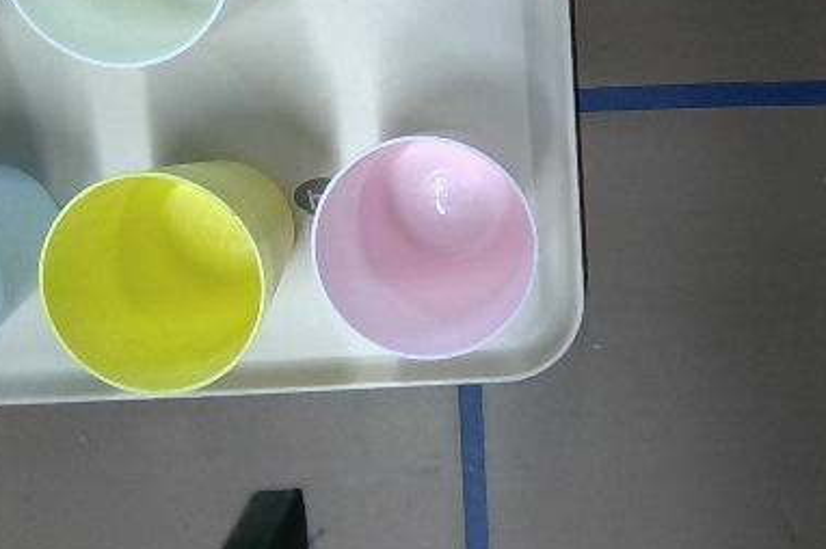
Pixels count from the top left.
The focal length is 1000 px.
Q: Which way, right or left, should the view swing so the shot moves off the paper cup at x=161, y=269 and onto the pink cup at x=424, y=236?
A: right
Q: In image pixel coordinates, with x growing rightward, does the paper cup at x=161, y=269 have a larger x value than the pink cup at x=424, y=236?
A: no
